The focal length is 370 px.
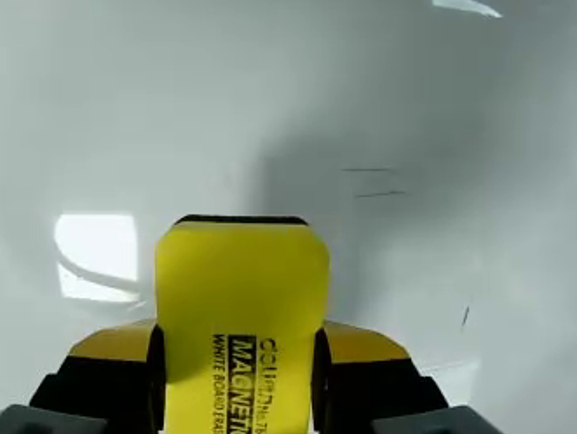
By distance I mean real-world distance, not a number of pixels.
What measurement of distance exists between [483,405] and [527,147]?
18.8 cm

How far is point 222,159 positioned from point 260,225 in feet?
0.273

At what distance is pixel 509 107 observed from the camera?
0.595 ft

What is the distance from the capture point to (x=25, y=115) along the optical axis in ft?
0.512

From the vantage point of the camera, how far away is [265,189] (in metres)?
0.177

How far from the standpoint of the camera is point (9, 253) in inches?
6.71

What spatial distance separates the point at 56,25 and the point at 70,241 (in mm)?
120

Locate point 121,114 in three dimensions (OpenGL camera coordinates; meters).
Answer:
(-0.082, 0.050, -0.162)

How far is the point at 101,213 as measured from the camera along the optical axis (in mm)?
172

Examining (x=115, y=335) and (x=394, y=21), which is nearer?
(x=115, y=335)

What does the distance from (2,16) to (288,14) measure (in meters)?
0.168

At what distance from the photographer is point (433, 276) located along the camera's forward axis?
19.6 centimetres

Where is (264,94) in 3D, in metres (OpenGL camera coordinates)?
(-0.011, 0.058, -0.168)

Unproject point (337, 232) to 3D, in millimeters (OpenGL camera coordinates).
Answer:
(25, -8, -185)

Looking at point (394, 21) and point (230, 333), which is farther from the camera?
point (394, 21)

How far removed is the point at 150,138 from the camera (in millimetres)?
167

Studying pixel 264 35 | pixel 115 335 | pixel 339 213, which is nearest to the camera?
pixel 115 335

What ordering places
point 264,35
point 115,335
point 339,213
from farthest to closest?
point 339,213 > point 264,35 > point 115,335

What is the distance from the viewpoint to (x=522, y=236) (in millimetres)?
199

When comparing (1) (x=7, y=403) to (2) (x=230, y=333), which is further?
(1) (x=7, y=403)

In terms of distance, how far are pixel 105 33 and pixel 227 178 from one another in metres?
0.099

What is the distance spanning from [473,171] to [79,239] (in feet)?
0.714

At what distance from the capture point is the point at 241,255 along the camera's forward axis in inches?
3.73
